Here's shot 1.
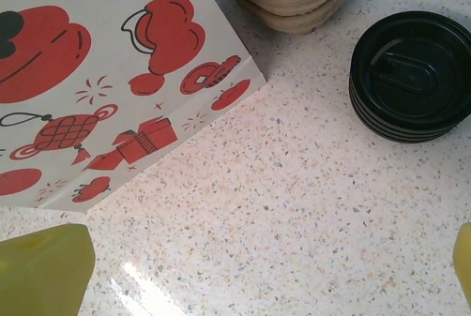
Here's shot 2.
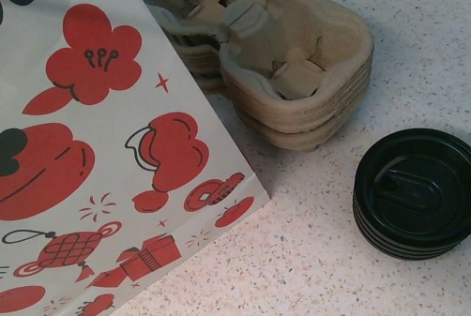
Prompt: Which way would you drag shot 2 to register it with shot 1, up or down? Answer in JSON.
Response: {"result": "up"}

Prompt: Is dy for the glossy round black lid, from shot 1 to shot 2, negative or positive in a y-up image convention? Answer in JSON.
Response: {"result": "negative"}

